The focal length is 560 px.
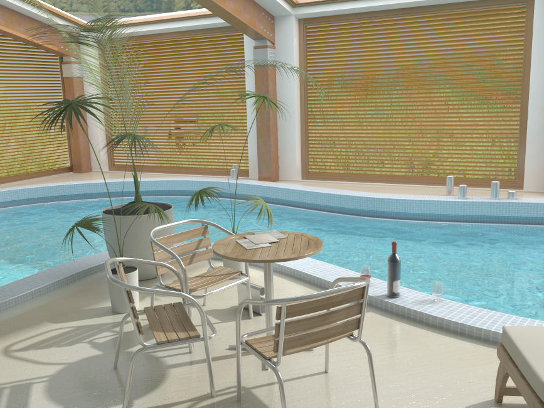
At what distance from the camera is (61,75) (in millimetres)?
12884

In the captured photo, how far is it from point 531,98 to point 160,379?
7.52 meters

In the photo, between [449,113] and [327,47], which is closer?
[449,113]

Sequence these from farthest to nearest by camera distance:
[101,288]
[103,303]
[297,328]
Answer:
[101,288], [103,303], [297,328]

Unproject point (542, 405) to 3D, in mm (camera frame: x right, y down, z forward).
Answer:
(1133, 845, 2340)

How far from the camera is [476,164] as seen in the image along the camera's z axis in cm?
1754

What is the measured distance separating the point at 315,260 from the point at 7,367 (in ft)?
9.22

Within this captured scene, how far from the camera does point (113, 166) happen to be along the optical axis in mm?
13138

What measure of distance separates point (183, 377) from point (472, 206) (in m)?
5.81

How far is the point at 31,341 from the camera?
389 cm

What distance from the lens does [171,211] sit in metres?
5.15

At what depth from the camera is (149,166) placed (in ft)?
41.7

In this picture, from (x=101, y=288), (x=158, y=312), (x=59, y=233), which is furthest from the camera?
(x=59, y=233)

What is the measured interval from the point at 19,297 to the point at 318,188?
222 inches

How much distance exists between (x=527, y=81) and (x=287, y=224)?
173 inches

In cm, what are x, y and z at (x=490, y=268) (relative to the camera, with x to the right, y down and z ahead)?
(235, 69, 601)

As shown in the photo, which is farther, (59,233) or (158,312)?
(59,233)

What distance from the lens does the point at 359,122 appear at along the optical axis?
10405mm

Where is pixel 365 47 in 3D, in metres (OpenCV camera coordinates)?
(1.69, -2.83, 10.09)

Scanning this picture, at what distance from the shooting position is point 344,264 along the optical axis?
6.29 metres

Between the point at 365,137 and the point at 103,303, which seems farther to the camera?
the point at 365,137

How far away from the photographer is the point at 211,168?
12.1 m

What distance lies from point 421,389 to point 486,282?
9.11ft
